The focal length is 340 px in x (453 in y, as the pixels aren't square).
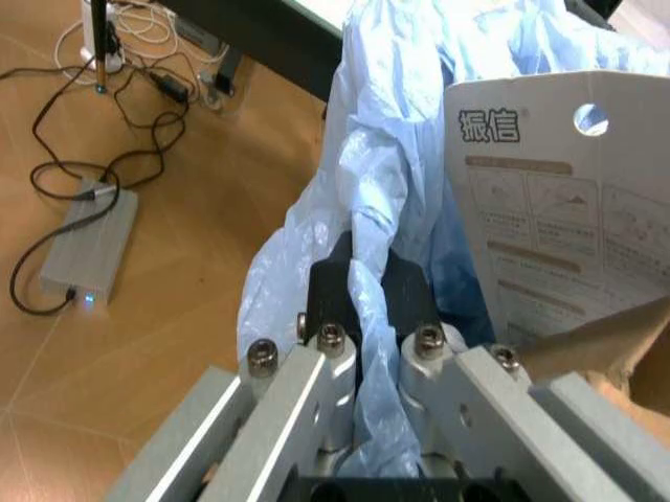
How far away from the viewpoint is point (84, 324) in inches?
30.04

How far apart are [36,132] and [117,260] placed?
1.369 ft

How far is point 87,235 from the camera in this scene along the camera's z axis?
816 millimetres

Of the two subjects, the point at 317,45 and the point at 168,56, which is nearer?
the point at 317,45

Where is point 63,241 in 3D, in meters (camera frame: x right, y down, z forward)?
(-0.634, -0.021, 0.787)

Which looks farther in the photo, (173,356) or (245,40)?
(173,356)

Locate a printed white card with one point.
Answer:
[566, 209]

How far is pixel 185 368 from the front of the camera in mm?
814

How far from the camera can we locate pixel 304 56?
235 mm

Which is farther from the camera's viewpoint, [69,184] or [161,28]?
[161,28]

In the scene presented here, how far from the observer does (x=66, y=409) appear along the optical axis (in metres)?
0.679

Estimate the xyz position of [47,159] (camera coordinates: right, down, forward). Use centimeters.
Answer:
(-77.6, -19.1, 90.9)

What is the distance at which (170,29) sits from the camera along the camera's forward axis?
140.0 cm

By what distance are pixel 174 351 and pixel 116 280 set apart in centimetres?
20.1

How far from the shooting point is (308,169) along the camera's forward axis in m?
1.361

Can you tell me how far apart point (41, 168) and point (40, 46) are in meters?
0.414

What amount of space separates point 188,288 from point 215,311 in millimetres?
85

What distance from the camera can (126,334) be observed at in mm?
792
